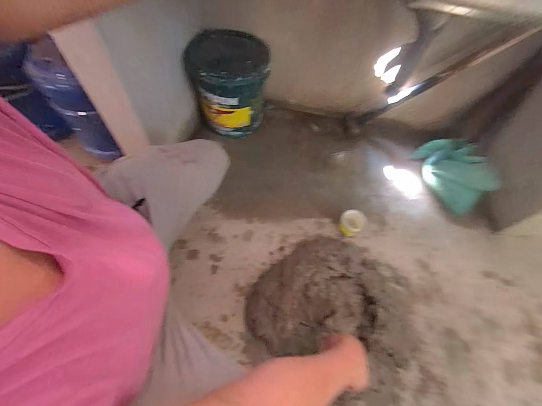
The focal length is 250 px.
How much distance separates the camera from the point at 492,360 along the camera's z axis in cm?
73.5

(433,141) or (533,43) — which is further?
(433,141)

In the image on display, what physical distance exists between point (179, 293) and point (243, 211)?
361 mm

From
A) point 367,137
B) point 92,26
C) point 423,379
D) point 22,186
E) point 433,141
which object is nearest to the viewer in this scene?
point 22,186

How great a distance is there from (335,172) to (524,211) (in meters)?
0.672

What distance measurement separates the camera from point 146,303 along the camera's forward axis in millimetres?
291

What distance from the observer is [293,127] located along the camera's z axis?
48.66 inches

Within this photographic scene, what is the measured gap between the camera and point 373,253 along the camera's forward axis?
894 mm

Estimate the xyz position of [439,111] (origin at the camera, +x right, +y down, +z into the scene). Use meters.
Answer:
(0.727, -0.396, 1.066)

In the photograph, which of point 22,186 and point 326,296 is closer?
point 22,186

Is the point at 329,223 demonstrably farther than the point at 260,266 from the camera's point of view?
Yes

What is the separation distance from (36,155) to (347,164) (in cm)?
108.0

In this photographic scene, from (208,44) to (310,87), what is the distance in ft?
1.712

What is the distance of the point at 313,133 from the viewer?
1219 mm

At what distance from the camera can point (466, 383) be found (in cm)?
70.6

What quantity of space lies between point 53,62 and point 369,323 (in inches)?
47.56

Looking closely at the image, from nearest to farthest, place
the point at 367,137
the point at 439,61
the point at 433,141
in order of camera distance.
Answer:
the point at 439,61 → the point at 433,141 → the point at 367,137

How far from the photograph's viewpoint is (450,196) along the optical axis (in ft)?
3.221

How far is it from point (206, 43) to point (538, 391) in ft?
5.056

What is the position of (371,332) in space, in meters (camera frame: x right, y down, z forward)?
(0.293, 0.377, 0.716)

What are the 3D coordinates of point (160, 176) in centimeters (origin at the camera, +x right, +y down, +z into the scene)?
(-25.5, -6.2, 57.1)

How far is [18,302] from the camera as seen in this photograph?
0.159 metres

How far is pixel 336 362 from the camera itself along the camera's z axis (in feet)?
1.340
